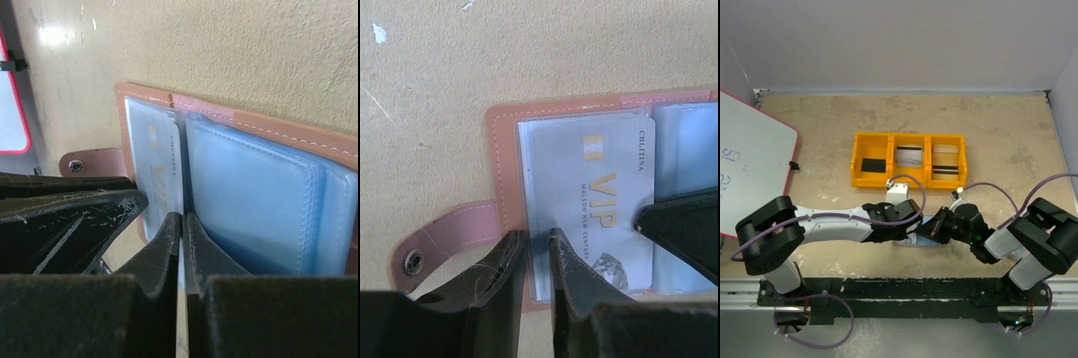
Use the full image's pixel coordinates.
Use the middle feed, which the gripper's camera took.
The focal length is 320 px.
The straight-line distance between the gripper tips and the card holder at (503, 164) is 3.6 cm.
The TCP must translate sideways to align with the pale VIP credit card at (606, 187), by 3.2 cm to the right.
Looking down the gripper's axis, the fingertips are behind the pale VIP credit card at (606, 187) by 1.8 cm.
